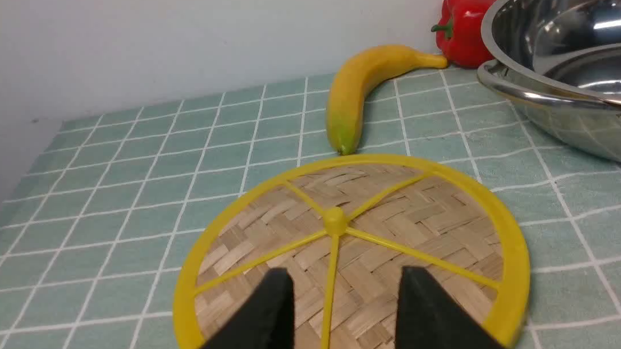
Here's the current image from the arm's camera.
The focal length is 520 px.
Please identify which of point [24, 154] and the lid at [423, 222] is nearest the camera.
lid at [423, 222]
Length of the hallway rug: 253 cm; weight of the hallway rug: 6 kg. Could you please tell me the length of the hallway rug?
The hallway rug is 253 cm long.
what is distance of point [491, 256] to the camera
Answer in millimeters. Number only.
291
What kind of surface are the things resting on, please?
A grey-green tiled surface with pale grout lines
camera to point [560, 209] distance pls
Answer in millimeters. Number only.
336
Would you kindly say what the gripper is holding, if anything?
The gripper doesn't appear to be holding anything.
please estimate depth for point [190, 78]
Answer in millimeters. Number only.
576
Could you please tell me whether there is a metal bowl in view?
Yes, a shiny metal bowl is partly in view at the right.
